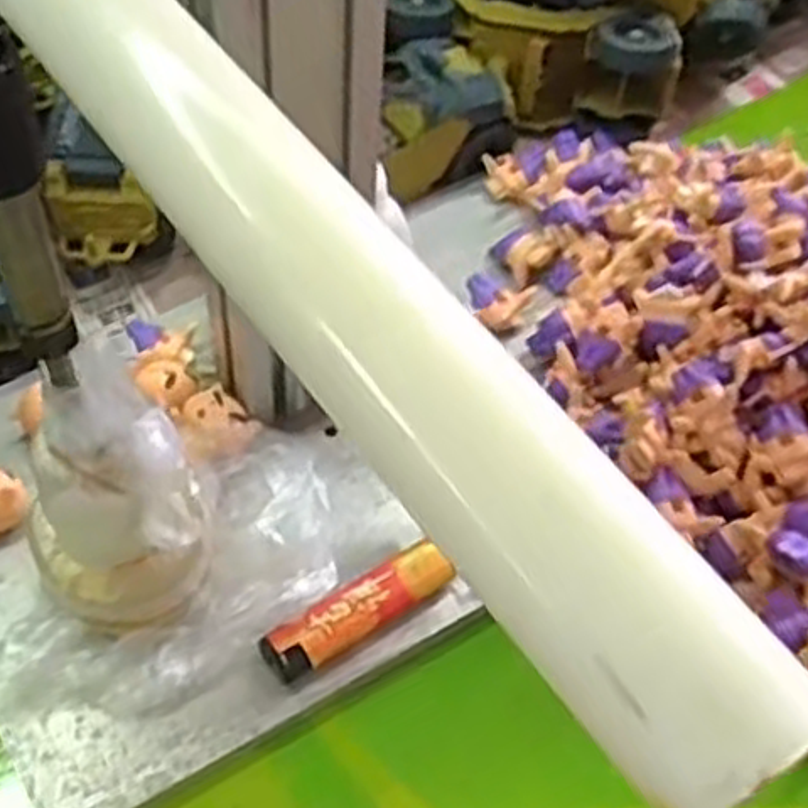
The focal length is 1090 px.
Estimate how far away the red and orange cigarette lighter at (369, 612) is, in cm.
40.9
